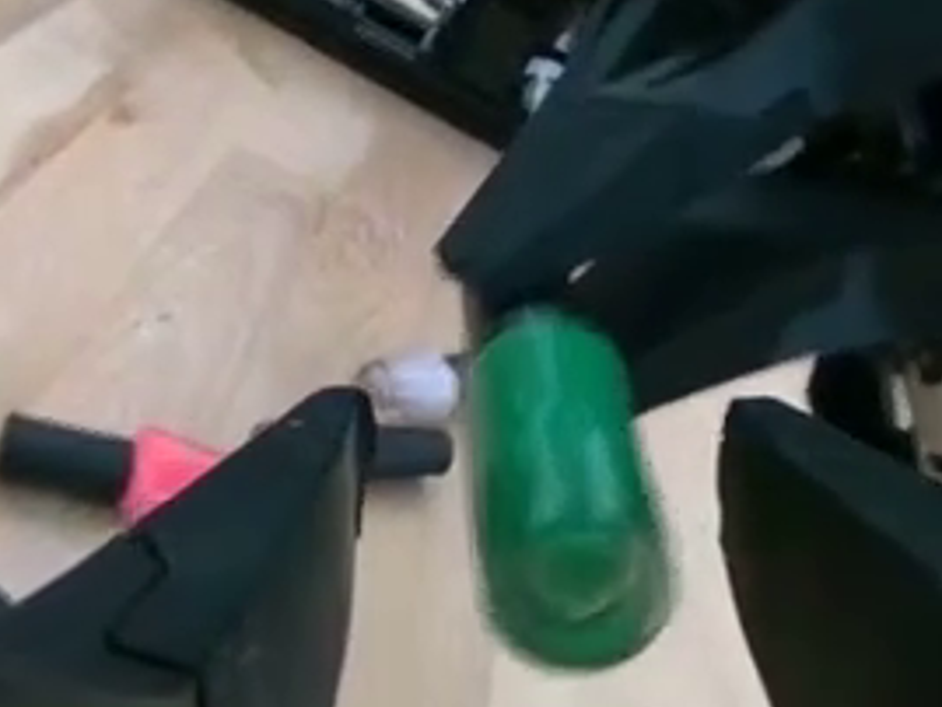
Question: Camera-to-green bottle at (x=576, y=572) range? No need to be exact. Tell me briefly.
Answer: That's 99 millimetres.

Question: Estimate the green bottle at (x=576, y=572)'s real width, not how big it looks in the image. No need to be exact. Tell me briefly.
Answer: About 17 millimetres.

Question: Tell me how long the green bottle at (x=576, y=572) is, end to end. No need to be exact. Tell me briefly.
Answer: I'd put the green bottle at (x=576, y=572) at 38 millimetres.

